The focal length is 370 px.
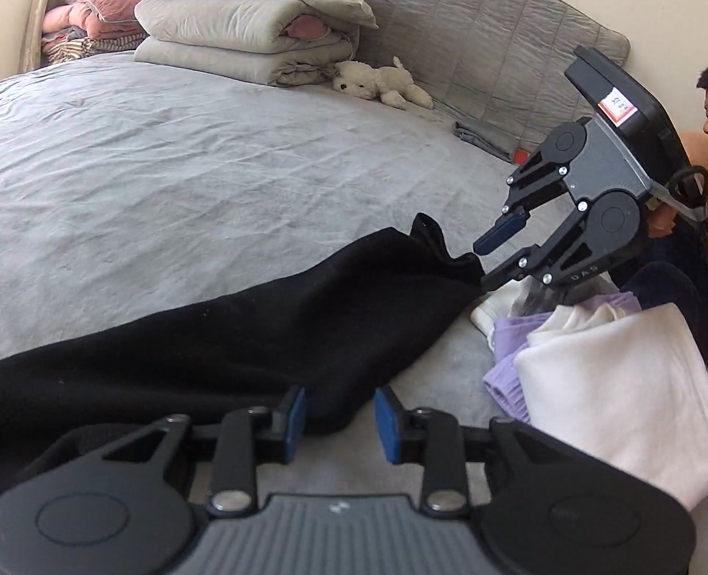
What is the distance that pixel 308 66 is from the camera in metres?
0.90

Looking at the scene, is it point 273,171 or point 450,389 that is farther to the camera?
point 273,171

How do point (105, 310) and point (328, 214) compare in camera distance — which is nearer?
point (105, 310)

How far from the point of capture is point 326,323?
232 millimetres

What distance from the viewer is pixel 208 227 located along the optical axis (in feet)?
0.94

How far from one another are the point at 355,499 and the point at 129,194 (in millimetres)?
340

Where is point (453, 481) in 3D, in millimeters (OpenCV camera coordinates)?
(21, 39, 65)

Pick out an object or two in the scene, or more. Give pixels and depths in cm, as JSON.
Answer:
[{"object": "plain black garment", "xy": [206, 340], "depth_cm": 17.4}, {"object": "grey bedsheet", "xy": [157, 168], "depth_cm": 34.4}, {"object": "white plush dog", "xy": [378, 82], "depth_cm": 91.5}]

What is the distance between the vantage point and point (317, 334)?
0.22 metres

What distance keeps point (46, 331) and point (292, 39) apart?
3.010 feet

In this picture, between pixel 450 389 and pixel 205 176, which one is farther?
pixel 205 176

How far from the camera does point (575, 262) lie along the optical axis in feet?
0.71

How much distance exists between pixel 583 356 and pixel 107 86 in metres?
0.94

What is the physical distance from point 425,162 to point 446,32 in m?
0.79

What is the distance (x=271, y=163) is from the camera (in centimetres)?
42.1

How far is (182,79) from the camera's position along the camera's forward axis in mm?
727

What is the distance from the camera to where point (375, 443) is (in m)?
0.18

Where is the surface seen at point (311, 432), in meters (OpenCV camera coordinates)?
(-0.021, 0.071, 0.170)
